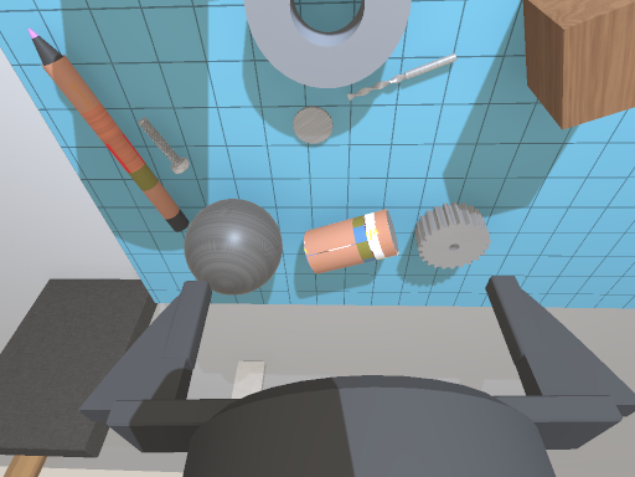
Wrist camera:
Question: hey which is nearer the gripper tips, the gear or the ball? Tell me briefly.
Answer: Pretty sure it's the ball.

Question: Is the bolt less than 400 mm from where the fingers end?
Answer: yes

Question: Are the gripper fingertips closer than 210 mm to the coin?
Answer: yes

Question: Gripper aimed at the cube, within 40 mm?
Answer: no

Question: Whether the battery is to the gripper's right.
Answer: yes

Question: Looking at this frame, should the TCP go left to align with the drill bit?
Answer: no

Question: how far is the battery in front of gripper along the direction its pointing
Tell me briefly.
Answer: 97 mm from the fingertips.

